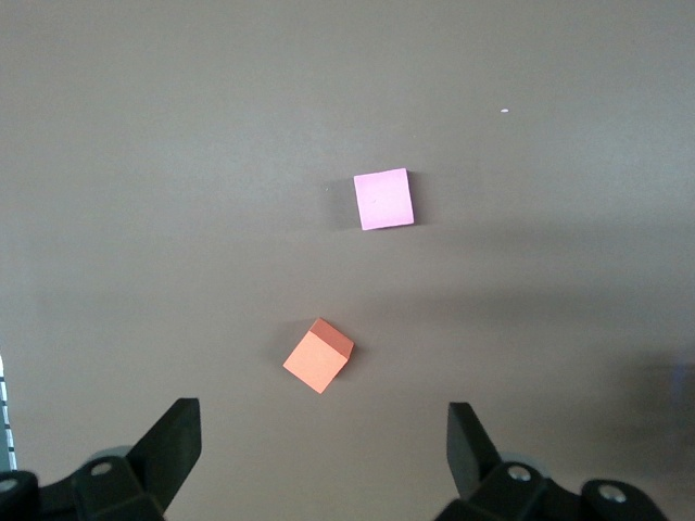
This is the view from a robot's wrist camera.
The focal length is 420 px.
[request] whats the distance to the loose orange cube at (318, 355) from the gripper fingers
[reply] About 35.7 cm.
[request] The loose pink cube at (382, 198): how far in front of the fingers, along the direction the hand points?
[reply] About 32.5 cm.
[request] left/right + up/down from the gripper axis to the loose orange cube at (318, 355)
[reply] Left 3.0 cm, down 7.9 cm.
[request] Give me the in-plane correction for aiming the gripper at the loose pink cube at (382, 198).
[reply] Right 4.6 cm, up 11.0 cm.
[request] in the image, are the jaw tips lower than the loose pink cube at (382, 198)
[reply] Yes.
